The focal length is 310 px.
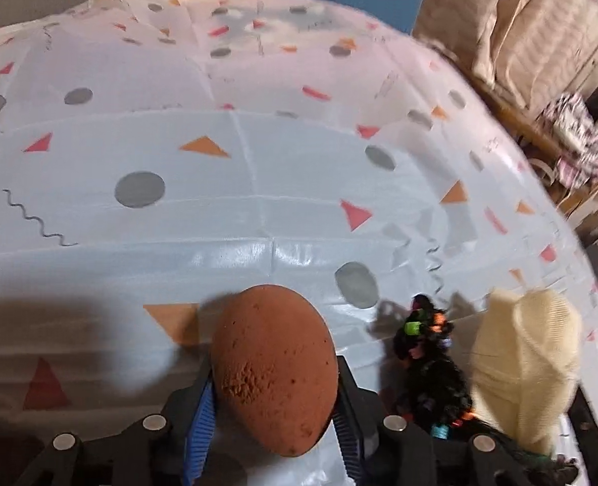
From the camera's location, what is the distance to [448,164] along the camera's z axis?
0.288 metres

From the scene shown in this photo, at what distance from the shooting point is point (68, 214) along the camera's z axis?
0.463 feet

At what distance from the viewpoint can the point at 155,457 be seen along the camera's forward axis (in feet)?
0.184

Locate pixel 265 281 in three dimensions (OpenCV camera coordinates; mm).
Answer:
(-17, 20, 161)

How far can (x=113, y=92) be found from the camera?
24.1 centimetres

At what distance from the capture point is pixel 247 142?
22.0 centimetres

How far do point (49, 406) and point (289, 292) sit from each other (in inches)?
4.66

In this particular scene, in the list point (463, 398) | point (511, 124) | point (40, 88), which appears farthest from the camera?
point (511, 124)

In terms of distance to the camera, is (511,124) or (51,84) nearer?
(51,84)

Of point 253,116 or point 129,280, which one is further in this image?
point 253,116

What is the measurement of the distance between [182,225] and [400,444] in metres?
0.147

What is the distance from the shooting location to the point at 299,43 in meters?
0.395

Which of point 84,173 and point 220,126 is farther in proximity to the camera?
point 220,126

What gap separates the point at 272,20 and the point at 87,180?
0.448 m

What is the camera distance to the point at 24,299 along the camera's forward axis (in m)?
0.107

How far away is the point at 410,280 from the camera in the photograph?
200 mm

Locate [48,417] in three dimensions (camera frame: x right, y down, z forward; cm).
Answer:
(-10.7, 7.2, 8.5)

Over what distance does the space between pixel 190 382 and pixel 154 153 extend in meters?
0.148

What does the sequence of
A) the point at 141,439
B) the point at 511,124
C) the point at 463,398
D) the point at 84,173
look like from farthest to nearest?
the point at 511,124 → the point at 84,173 → the point at 463,398 → the point at 141,439

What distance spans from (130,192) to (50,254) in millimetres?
60

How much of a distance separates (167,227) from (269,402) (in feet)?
0.369

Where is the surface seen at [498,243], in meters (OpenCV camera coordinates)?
(0.207, -0.006, 0.273)

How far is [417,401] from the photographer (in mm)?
136
